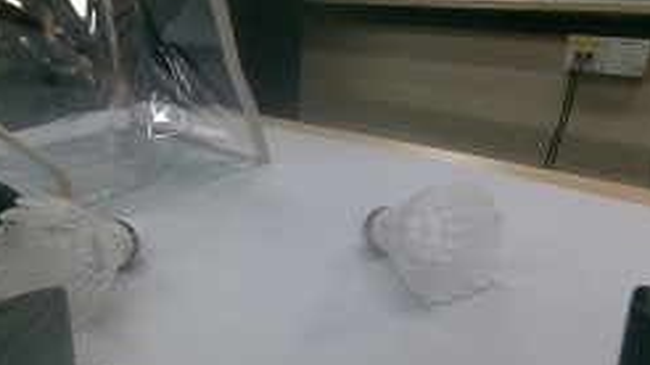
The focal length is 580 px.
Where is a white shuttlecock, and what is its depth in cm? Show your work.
Pixel: (434, 234)
Endpoints: (395, 263), (500, 219)
Span in pixels = sqrt((500 - 395)**2 + (263 - 219)**2) = 114 px
Physical span ~ 6.1 cm
Distance = focal length * physical span / span in pixels = 580 * 6.1 / 114 = 31.0 cm
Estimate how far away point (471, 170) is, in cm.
46.2
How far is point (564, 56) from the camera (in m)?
1.397
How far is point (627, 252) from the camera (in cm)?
33.2
